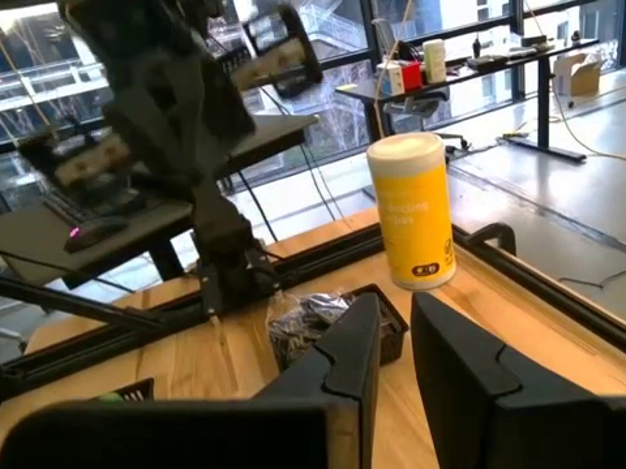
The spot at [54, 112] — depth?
approximately 3.360 meters
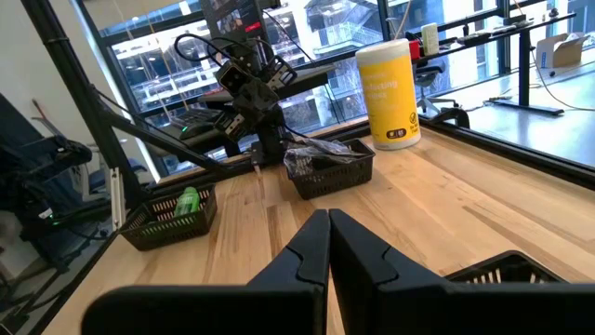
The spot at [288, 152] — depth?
approximately 0.554 meters
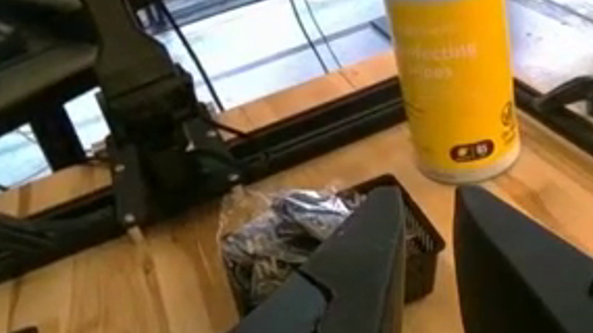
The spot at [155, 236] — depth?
approximately 0.694 meters
